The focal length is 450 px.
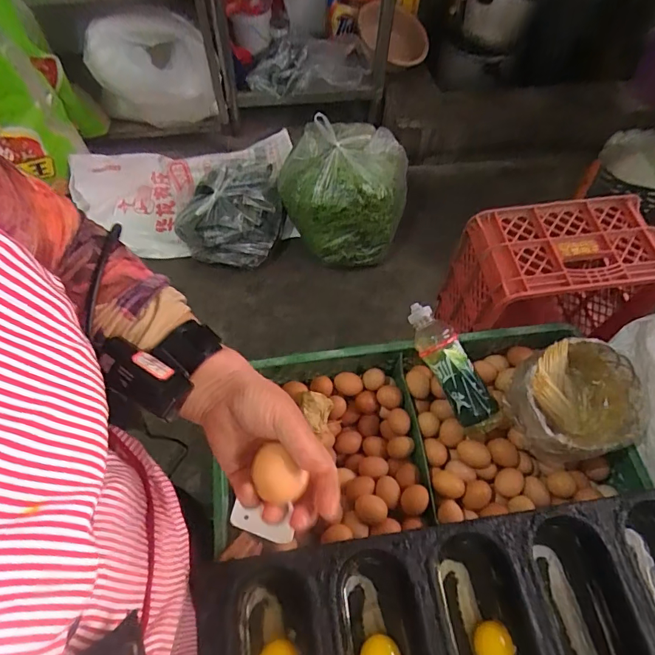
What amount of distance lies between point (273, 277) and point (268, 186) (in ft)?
0.912

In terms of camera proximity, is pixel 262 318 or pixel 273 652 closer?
pixel 273 652

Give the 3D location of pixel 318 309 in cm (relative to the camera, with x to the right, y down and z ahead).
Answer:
(-2.9, -5.8, 146.1)

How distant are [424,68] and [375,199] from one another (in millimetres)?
668

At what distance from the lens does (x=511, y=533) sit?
433mm

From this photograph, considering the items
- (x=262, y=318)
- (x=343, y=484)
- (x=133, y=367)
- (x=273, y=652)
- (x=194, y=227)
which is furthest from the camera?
(x=262, y=318)

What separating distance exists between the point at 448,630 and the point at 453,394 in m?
0.369

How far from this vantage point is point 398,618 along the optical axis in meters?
0.420

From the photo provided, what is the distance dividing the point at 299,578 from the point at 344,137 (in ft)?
4.084

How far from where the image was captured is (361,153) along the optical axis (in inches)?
51.35

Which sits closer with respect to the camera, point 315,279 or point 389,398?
point 389,398

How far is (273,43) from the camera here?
164.3 cm

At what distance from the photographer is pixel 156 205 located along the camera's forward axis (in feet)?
5.199

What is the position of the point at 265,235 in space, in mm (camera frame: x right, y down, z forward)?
(-197, -291, 1423)

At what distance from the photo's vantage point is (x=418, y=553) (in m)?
0.418

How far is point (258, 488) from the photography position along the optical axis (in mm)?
320

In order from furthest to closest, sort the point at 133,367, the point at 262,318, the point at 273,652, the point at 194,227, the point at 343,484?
the point at 262,318
the point at 194,227
the point at 343,484
the point at 273,652
the point at 133,367

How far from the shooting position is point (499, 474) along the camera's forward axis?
0.743m

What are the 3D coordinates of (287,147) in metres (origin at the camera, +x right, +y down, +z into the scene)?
(-0.145, -0.644, 1.618)

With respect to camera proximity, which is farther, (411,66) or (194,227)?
(411,66)

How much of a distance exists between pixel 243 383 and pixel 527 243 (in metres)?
0.622

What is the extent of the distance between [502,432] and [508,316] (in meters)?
0.434

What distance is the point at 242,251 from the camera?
1.414 m
